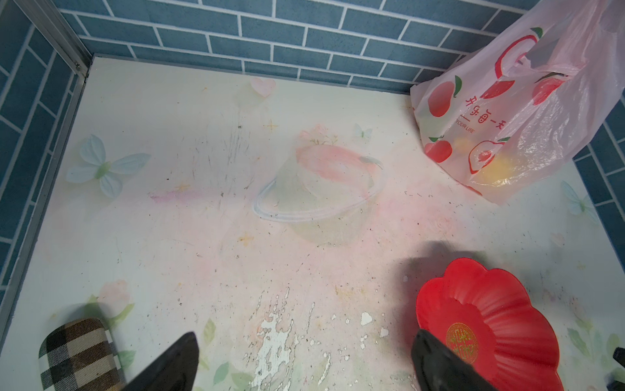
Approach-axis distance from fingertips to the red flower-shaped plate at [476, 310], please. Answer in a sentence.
The red flower-shaped plate at [476, 310] lies ahead of the gripper tips, along the gripper axis, by 20.8cm.
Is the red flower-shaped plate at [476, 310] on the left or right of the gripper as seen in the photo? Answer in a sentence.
Measured against the claw, the red flower-shaped plate at [476, 310] lies right.
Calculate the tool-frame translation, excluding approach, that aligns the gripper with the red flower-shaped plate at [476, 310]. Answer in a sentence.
In the gripper's own frame, pointing the fingers straight at the red flower-shaped plate at [476, 310] calls for a shift of 30.5cm right and 23.6cm down.
